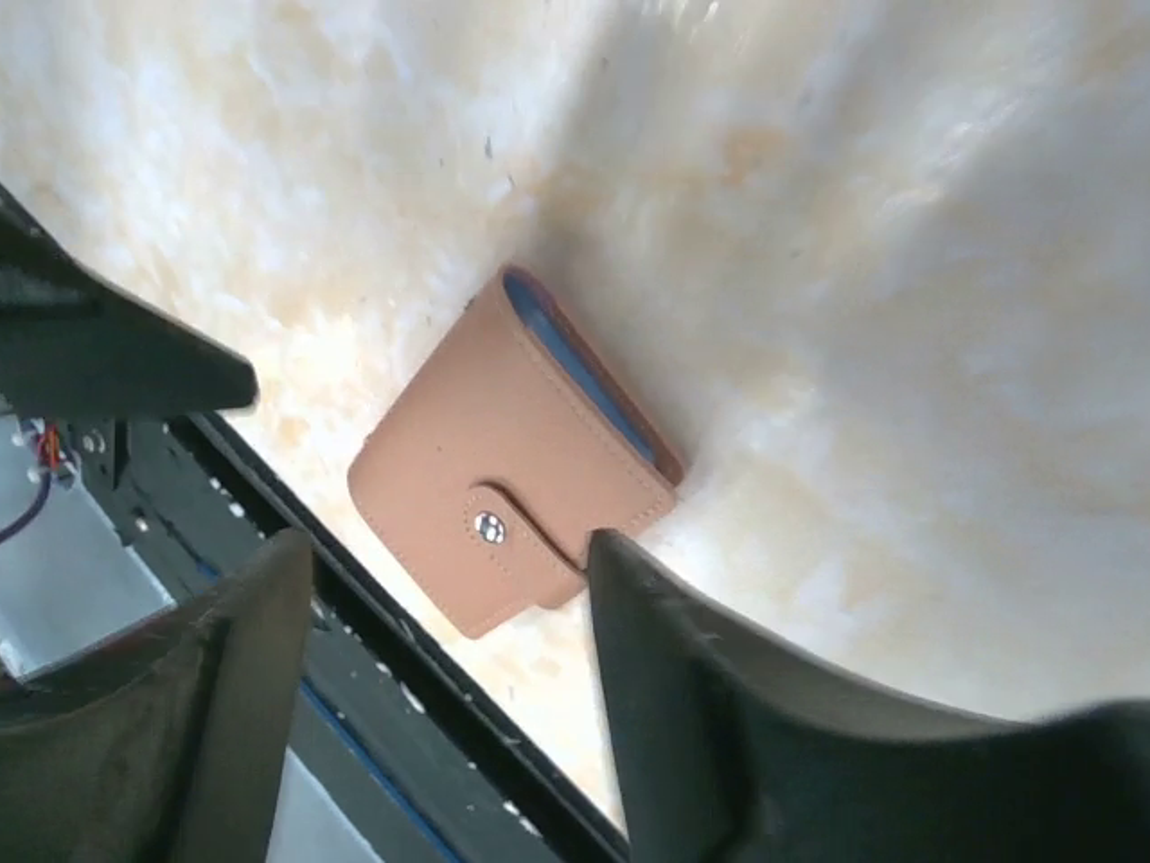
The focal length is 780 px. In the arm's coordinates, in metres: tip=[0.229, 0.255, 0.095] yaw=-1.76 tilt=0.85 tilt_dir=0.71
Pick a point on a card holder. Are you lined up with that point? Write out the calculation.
Card holder: pixel (498, 468)
Where the gripper would land if lowered vertically: (621, 448)
Gap right in the picture: about -0.036 m
Gap up in the picture: about -0.015 m
Picture right, in the arm's axes = (cos(yaw), sin(yaw)) = (cos(-1.76), sin(-1.76)) = (-0.188, -0.982)
Picture up, in the arm's axes = (-sin(yaw), cos(yaw)) = (0.982, -0.188)
Move = gap right * picture right + gap up * picture up = -0.036 * (-0.188, -0.982) + (-0.015) * (0.982, -0.188) = (-0.008, 0.038) m
Target = tip + move = (0.229, 0.255) + (-0.008, 0.038) = (0.221, 0.293) m
Length of the move = sqrt((-0.008)^2 + 0.038^2) = 0.039 m
Lined up (within 0.02 m)? 0.039 >= 0.02, so no
